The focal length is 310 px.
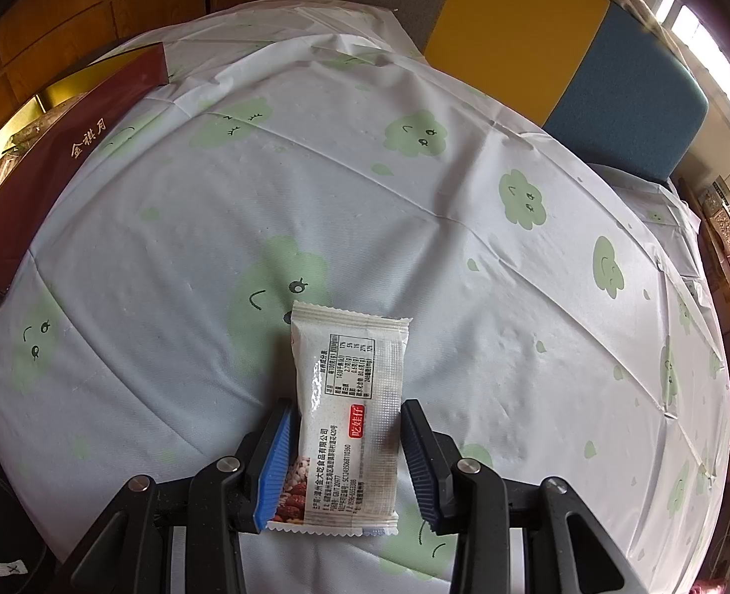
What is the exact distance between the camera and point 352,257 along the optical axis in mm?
148

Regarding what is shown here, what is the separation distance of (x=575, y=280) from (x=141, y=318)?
0.260m

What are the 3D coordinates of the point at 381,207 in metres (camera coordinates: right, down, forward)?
(0.010, -0.050, 0.166)

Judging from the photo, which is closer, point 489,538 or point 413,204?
point 489,538

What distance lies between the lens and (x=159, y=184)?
14.6cm

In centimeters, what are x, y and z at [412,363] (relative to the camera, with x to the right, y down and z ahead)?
(2.1, 2.9, 13.1)

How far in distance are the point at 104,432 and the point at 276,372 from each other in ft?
0.285

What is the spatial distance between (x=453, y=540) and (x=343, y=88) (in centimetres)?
31.4

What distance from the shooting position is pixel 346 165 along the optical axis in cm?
17.6

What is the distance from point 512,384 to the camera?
0.137 m

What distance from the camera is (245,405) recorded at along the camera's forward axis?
0.357ft

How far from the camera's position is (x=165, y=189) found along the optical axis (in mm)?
145

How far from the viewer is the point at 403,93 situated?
230 millimetres

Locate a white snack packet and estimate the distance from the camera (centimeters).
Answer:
(355, 376), 11.2 centimeters

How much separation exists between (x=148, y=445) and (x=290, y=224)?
12.3 centimetres

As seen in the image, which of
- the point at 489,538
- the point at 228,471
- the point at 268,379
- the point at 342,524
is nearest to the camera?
the point at 489,538

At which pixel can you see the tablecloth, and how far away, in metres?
(404, 226), 0.164 metres

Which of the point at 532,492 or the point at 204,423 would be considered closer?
the point at 532,492

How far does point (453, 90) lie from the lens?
25.8cm
